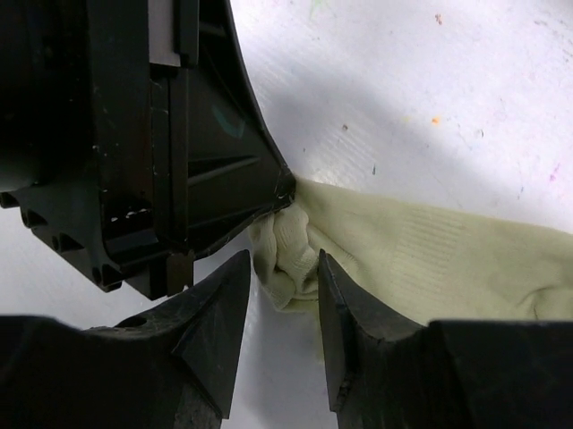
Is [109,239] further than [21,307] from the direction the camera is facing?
No

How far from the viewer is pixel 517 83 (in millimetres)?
168

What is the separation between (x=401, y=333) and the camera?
0.065 metres

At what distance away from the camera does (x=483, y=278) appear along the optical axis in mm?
151

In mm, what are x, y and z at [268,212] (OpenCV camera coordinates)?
(-11, 0, 147)

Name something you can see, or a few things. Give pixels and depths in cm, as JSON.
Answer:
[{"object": "cuff", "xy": [289, 255], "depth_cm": 15.5}]

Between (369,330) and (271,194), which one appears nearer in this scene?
(369,330)

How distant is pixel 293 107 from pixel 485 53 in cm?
9.9

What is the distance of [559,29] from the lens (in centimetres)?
17.0

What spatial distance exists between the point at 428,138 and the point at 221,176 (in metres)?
0.105

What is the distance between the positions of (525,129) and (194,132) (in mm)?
151

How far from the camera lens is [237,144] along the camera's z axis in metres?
0.121

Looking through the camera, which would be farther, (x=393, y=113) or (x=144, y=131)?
(x=393, y=113)

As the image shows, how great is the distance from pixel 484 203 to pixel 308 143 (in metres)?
0.087

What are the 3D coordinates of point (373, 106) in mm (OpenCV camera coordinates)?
(39, -52, 173)

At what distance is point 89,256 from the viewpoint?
0.082m

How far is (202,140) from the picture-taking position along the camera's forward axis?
10.8cm

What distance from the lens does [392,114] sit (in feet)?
0.563
